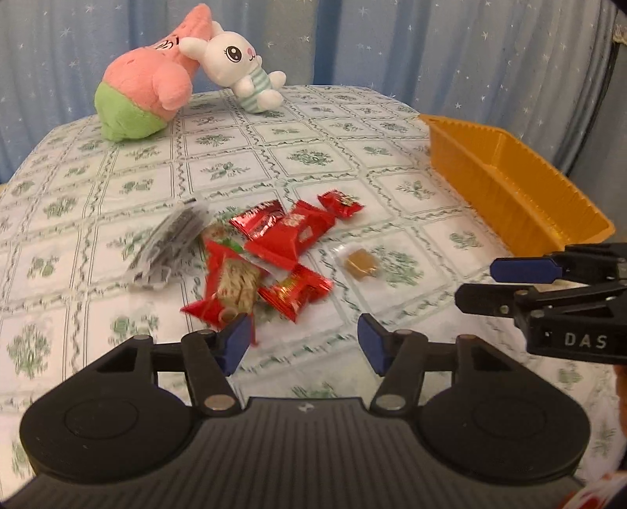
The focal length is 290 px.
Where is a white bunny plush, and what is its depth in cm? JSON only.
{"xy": [229, 60], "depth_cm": 35.1}
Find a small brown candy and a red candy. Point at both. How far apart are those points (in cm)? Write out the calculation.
Small brown candy: pixel (360, 262), depth ≈ 21.9 cm
Red candy: pixel (297, 230), depth ≈ 21.4 cm
Difference across the image ≈ 5.3 cm
Depth difference = 21.9 − 21.4 = 0.5 cm
Straight-line distance = √(difference across the image² + depth difference²) = √(5.3² + 0.5²) = 5.3 cm
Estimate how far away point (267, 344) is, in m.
0.175
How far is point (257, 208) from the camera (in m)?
0.247
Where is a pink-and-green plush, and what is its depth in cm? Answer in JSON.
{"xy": [144, 85], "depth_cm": 29.0}
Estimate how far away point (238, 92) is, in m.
0.395
